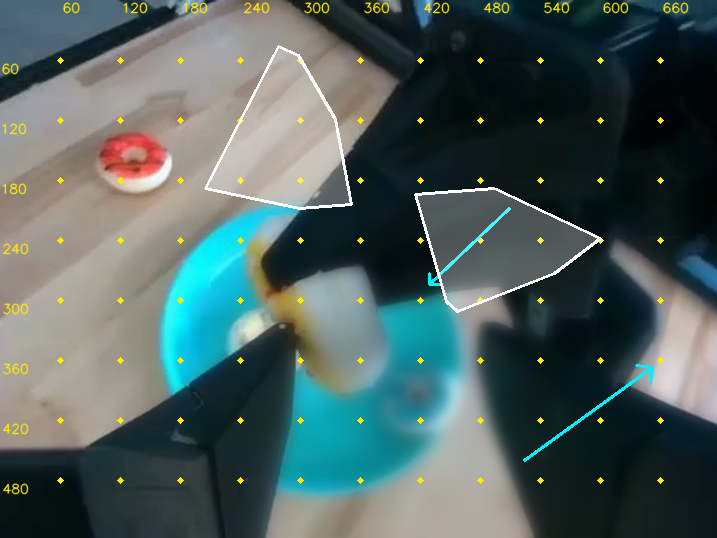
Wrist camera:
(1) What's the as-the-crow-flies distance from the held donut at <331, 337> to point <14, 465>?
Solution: Approximately 7.7 cm.
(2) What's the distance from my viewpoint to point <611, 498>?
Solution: Approximately 6.4 cm.
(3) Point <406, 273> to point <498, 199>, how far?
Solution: Approximately 2.6 cm.
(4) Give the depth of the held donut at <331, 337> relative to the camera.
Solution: Approximately 10.8 cm.
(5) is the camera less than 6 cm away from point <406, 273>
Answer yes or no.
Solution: No.
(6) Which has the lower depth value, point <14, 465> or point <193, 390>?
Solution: Point <14, 465>.
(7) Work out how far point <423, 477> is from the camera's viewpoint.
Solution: Approximately 31.4 cm.
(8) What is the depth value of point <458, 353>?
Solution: Approximately 33.6 cm.
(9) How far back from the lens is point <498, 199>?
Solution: Approximately 10.7 cm.
